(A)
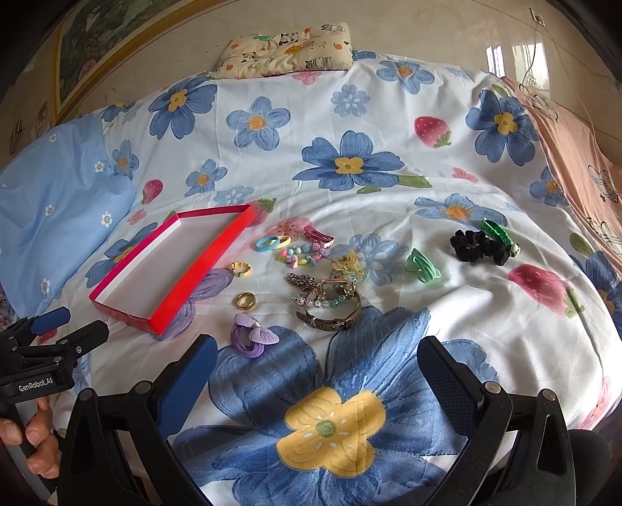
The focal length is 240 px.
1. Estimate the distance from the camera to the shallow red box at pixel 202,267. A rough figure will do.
30 centimetres.
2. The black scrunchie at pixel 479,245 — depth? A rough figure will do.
26 centimetres.
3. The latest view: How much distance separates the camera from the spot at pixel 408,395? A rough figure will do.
15 centimetres.
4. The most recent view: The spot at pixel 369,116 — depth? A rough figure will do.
57 centimetres.
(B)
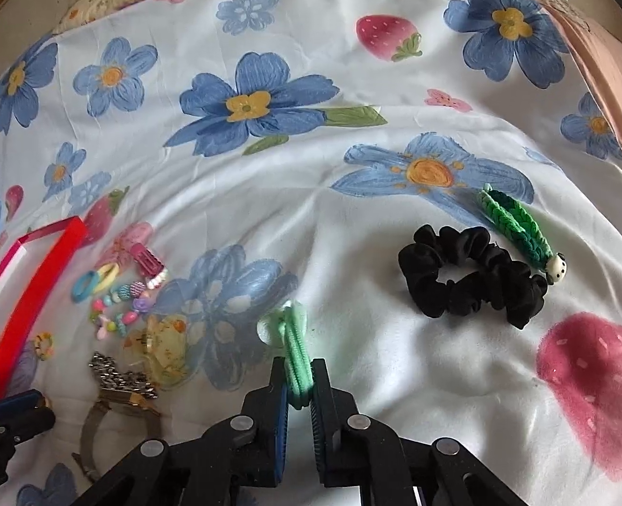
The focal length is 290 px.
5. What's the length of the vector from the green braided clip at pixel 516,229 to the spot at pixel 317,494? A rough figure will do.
18 centimetres.
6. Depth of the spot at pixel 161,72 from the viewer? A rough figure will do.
41 centimetres.
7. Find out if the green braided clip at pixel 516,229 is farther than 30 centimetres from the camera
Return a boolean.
False
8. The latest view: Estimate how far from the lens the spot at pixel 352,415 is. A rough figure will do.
8 centimetres.
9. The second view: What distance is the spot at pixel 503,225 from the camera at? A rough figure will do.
16 centimetres.
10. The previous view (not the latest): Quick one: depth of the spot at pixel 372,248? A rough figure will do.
32 centimetres.
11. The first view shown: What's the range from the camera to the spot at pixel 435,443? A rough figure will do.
12 centimetres.
